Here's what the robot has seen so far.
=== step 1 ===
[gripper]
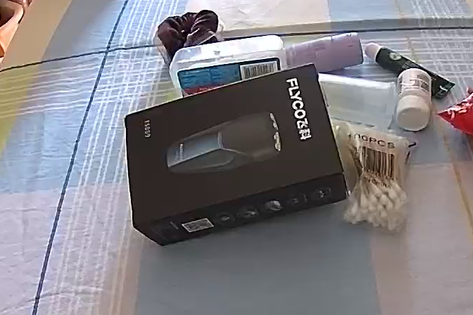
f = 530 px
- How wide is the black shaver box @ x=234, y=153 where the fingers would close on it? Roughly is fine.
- 86 mm
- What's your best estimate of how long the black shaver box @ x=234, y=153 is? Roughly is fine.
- 124 mm
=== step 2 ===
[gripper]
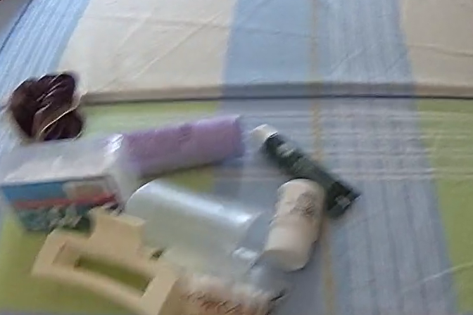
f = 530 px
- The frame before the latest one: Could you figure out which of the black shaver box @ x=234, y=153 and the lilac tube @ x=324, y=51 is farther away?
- the lilac tube
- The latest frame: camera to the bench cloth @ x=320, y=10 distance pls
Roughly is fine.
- 435 mm
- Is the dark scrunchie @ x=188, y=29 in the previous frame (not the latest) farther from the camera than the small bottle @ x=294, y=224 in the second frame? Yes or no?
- yes
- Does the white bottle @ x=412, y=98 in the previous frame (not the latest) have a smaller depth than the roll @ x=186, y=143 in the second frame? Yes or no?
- no
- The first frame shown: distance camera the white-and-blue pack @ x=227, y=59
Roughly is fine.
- 364 mm
